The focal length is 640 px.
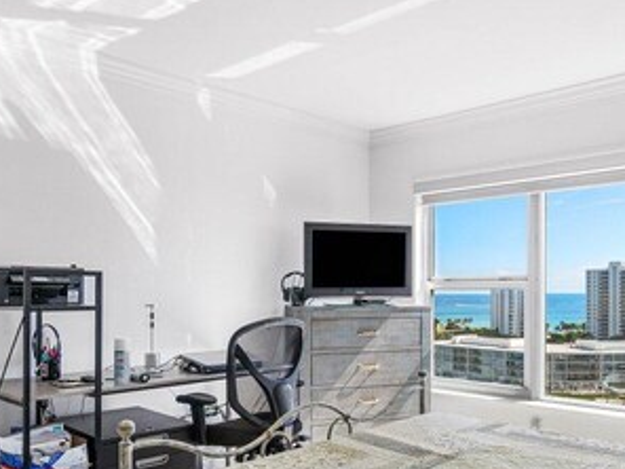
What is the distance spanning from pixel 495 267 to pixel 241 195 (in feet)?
6.12

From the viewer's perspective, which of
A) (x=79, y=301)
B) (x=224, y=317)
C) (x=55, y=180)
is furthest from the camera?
(x=224, y=317)

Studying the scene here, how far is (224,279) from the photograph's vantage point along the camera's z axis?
14.0 ft

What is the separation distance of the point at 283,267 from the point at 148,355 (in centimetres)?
129

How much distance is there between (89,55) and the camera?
3.72 meters

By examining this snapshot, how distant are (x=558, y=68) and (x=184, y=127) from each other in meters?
2.26

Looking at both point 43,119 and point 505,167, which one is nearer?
point 43,119

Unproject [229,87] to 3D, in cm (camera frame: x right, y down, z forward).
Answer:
(-51, -92, 423)

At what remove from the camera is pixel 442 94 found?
163 inches

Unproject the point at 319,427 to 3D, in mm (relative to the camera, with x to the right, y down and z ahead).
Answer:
(56, 1250, 4035)

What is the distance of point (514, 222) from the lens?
445 centimetres

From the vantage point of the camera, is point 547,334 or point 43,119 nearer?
point 43,119

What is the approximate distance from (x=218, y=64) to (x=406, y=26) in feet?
3.88

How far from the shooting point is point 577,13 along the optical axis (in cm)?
291

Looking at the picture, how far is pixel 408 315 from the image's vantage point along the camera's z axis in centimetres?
428

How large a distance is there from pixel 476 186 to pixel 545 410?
5.25ft

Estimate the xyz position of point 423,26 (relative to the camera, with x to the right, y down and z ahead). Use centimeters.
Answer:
(55, -99, 314)

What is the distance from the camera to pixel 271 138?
15.1 feet

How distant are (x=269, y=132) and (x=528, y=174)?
5.91ft

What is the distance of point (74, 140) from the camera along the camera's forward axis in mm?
3674

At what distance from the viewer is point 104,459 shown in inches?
116

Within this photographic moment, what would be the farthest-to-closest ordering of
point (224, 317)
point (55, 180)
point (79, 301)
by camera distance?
point (224, 317)
point (55, 180)
point (79, 301)

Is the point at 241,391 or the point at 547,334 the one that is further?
the point at 547,334
